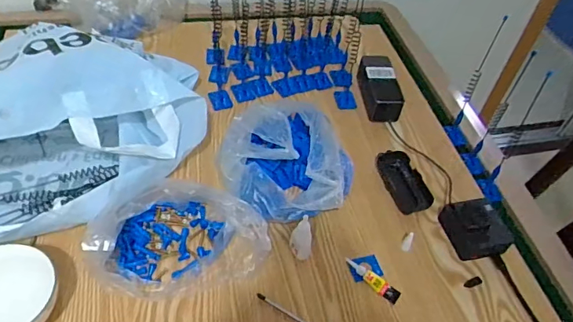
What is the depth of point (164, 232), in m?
0.522
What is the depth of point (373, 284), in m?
0.584
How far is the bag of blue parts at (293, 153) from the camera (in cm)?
66.2
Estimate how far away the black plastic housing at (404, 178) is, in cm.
69.7
